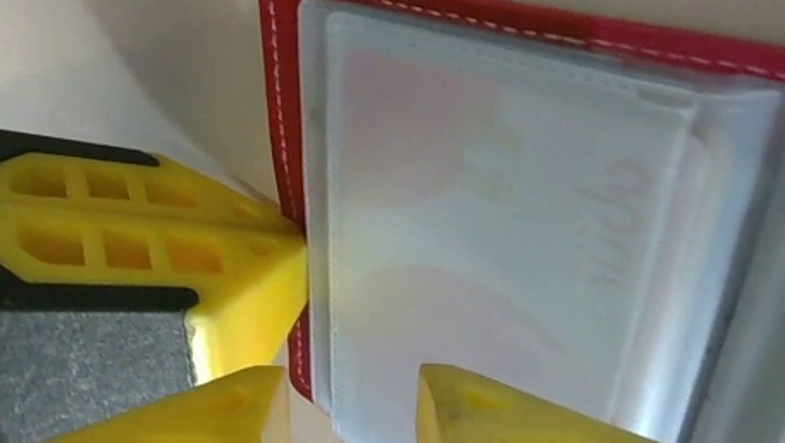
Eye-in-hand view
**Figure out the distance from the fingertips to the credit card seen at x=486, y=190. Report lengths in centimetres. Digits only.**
3.5

